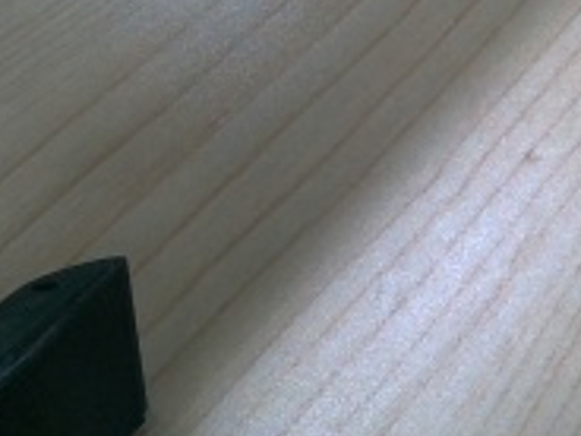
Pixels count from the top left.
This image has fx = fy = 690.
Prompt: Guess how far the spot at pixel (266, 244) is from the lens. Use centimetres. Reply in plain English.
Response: Depth: 13.5 cm.

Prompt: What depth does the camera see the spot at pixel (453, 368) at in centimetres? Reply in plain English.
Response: 11.8 cm.

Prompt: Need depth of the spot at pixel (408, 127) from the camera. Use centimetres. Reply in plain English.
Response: Depth: 14.2 cm.

